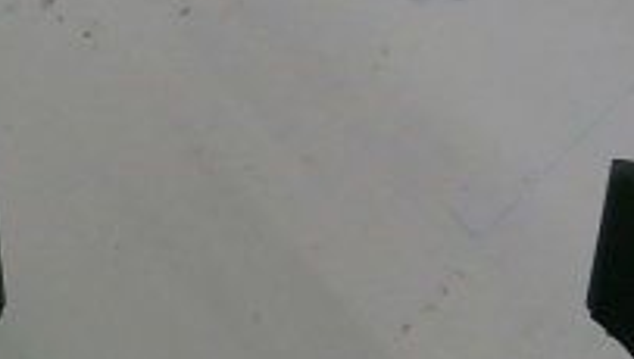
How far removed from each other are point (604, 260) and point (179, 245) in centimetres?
18.5

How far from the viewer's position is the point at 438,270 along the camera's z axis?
27.4 cm

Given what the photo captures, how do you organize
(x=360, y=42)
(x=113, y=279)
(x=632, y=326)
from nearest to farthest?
(x=632, y=326)
(x=113, y=279)
(x=360, y=42)

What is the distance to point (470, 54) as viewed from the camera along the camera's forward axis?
11.62 inches

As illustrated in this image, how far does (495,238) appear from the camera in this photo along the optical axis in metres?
0.28

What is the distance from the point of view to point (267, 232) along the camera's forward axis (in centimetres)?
26.6

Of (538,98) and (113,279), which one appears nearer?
(113,279)

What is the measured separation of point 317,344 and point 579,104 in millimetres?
149

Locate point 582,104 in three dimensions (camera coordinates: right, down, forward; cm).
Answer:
(11.0, -3.2, 29.9)

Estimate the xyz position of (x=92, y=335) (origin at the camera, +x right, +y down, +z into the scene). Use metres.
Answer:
(-0.084, 0.058, 0.248)

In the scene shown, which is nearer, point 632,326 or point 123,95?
point 632,326

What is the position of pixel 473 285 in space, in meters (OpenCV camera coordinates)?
(0.059, 0.041, 0.276)

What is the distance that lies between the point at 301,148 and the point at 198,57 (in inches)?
2.23

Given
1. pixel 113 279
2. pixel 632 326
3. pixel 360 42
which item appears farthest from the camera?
pixel 360 42

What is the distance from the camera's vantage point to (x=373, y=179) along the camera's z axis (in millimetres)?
278

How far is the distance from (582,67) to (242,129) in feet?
0.48

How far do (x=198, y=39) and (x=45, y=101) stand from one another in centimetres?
6.8

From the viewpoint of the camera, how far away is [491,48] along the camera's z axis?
297 mm

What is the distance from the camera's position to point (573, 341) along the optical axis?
278mm

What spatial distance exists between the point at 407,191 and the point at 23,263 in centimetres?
15.3

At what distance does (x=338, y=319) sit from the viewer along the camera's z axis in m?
0.26

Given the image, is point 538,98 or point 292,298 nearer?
point 292,298

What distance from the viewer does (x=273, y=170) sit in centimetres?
27.2
